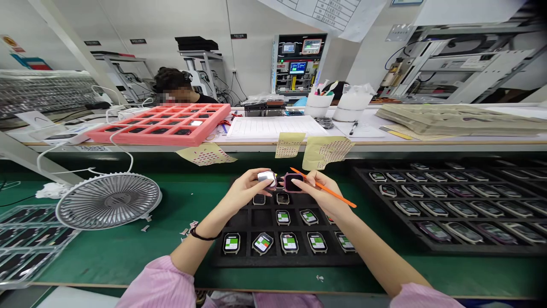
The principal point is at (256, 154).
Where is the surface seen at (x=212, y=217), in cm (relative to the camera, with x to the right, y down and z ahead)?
(-7.6, 14.4, 23.6)

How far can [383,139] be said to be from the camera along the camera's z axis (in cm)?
38.1

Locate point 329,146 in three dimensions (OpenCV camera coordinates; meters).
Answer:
(0.206, -0.032, 0.380)

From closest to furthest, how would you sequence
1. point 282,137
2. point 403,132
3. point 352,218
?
point 352,218 < point 282,137 < point 403,132

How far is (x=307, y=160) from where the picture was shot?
0.435 m

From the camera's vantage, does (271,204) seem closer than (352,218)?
No

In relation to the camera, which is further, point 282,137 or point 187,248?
point 282,137

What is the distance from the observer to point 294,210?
398 mm

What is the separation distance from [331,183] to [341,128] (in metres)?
0.296

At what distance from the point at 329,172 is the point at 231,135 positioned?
0.447m

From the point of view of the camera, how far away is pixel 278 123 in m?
0.475

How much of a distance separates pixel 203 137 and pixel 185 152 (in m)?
0.094

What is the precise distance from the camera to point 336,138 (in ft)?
1.153

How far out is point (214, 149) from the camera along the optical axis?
1.330 feet

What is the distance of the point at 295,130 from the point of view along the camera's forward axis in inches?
16.68

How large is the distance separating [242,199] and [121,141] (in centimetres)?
38.4

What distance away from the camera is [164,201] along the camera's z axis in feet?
1.553

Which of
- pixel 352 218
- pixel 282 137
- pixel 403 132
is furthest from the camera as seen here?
pixel 403 132

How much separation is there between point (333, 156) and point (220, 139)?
0.347 metres

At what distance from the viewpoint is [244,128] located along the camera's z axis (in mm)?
437

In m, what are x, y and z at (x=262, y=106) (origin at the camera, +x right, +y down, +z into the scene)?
(0.023, -0.250, 0.525)

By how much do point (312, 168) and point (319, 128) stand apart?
0.172 meters

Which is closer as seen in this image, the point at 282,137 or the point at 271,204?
the point at 282,137
